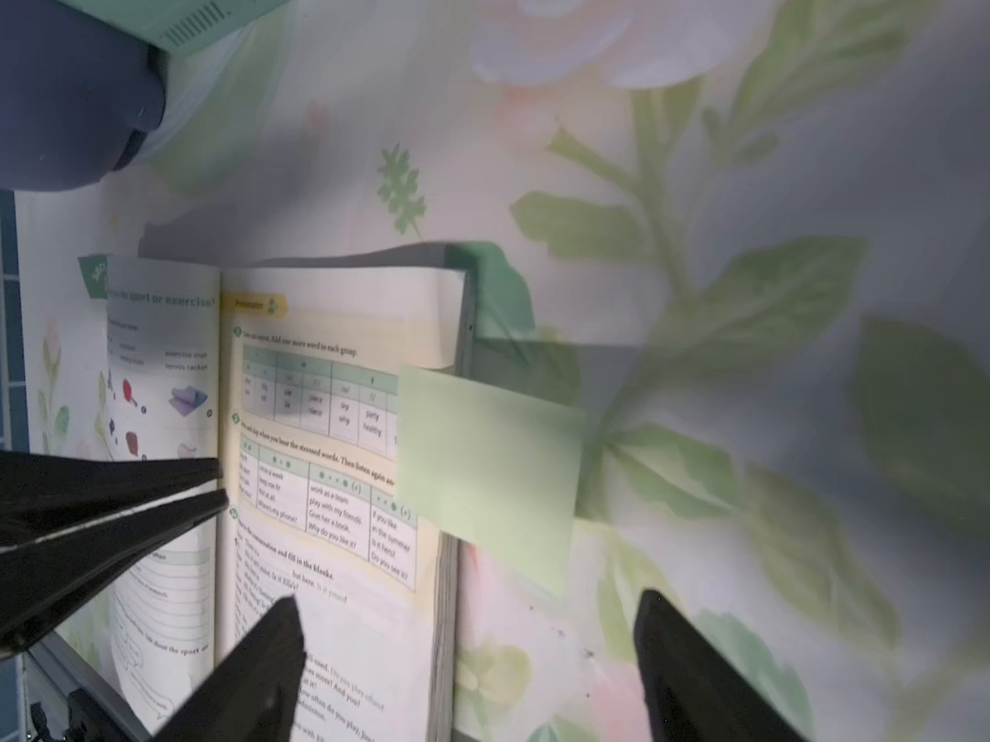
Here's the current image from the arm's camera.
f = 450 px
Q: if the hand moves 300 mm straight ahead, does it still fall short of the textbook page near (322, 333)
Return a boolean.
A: false
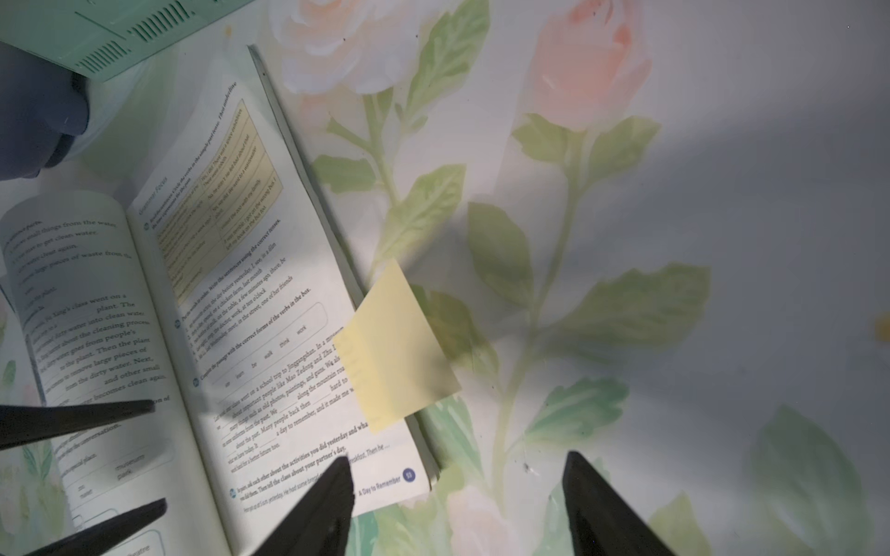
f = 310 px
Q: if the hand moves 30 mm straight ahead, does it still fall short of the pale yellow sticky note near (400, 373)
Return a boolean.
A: true
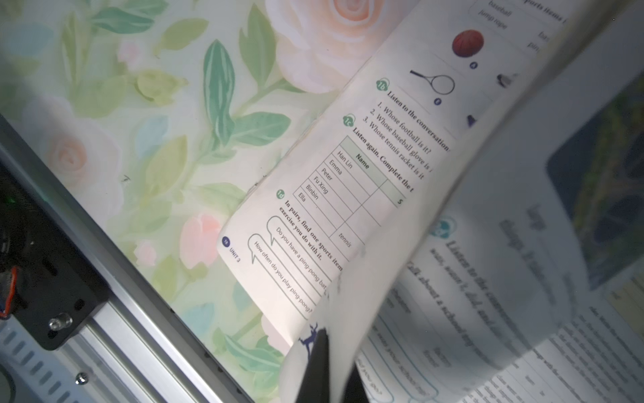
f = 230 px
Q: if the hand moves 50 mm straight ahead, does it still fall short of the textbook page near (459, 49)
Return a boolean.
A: true
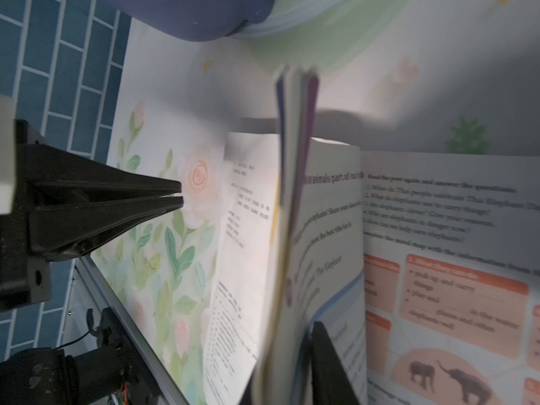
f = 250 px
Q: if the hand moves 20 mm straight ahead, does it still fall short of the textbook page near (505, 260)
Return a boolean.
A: true
